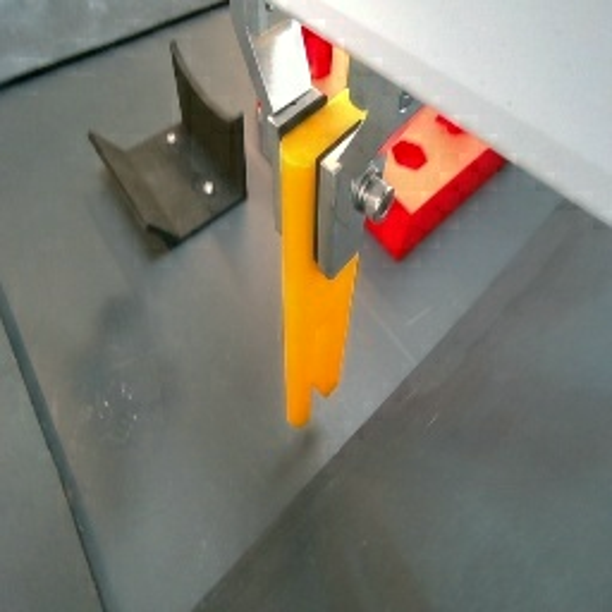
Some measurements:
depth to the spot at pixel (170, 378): 29.3 cm
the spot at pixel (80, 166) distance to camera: 39.3 cm
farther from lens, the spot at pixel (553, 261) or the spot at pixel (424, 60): the spot at pixel (553, 261)
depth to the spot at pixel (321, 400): 29.0 cm
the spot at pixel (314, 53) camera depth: 38.9 cm
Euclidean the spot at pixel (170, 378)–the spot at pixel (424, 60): 26.5 cm
